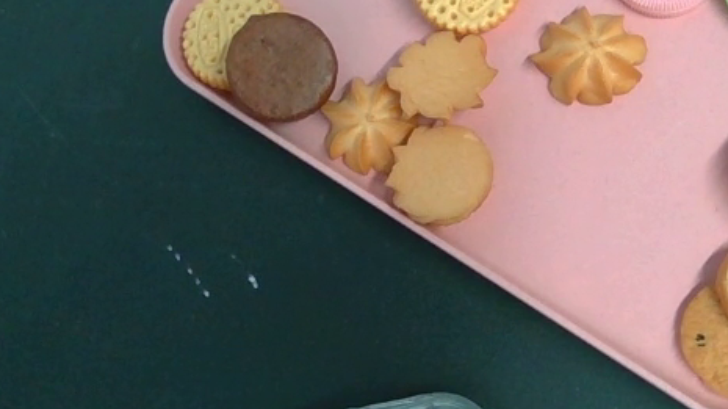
[request] If a detector's box slid from the dark brown cookie at <282, 66> onto the orange cookie at <443, 71> by mistake, did it slide left or right?
1: right 2: left
[reply] 1: right
[request] To put the dark brown cookie at <282, 66> on the opposite side of the orange cookie at <443, 71> in the camera's view, should it be moved right or left?
1: right 2: left
[reply] 1: right
[request] Would the left arm have the shorter reach to the pink tray at <609, 220>, if arms stood at the photo's left and right edges?
1: no 2: yes
[reply] 1: no
